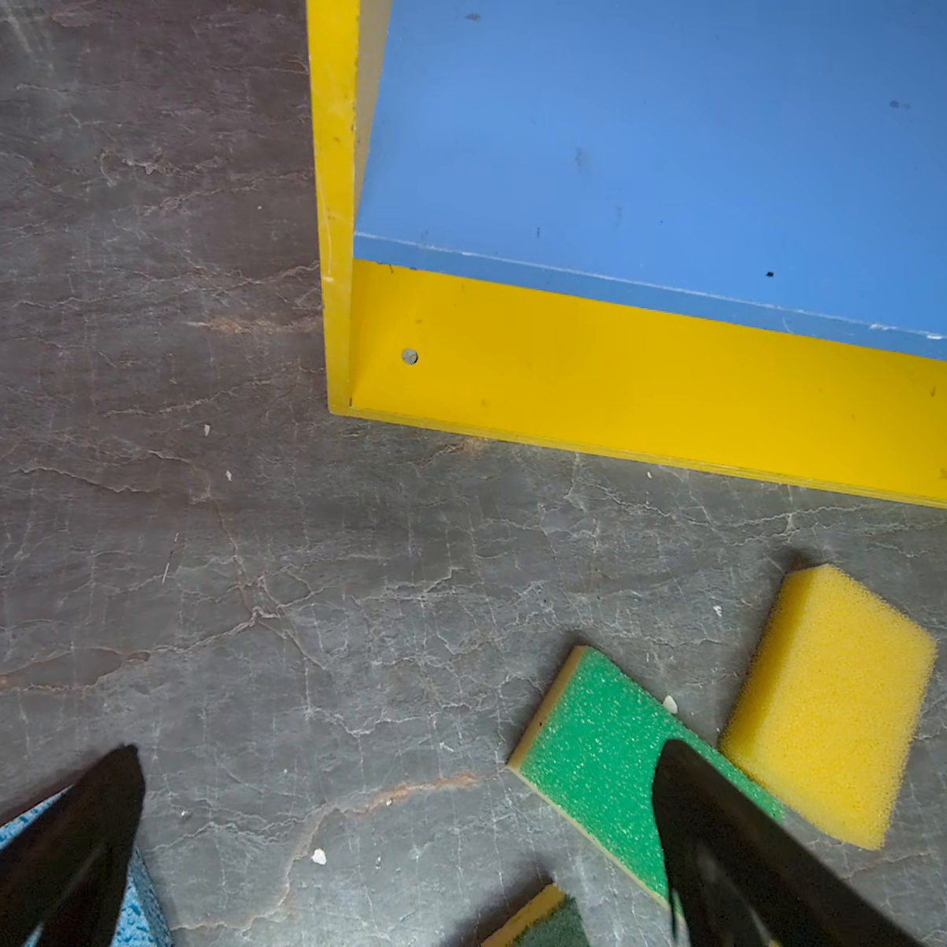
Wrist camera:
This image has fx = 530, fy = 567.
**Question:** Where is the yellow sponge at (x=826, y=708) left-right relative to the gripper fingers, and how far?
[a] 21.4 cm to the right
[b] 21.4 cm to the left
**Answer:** [a] 21.4 cm to the right

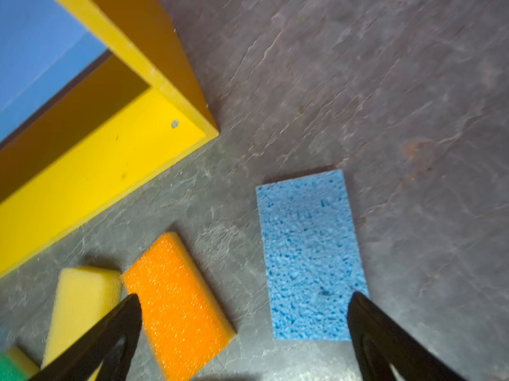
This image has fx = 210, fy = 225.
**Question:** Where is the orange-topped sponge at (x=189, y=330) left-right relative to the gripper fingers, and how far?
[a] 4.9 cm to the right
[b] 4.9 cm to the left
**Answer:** [b] 4.9 cm to the left

